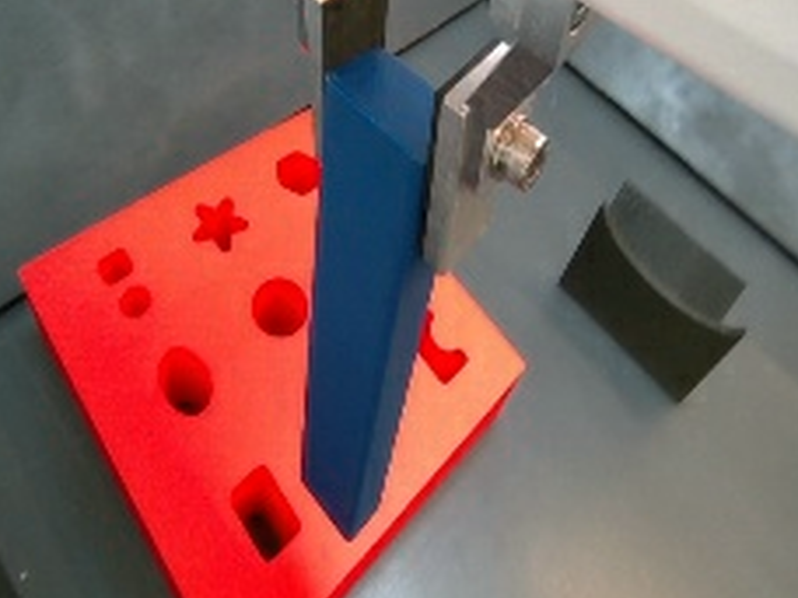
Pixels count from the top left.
Operator: Against the small dark grey curved holder at (638,274) as a reference, what is the depth of the blue bar relative to the camera? Choose farther or closer.
[A] closer
[B] farther
Robot: [A] closer
Operator: When the small dark grey curved holder at (638,274) is moved to the red board at (176,319), does it go right or left in the photo?
[A] right
[B] left
Robot: [B] left
Operator: To end up at the blue bar, should the red board at (176,319) be nudged left or right?
[A] right
[B] left
Robot: [A] right
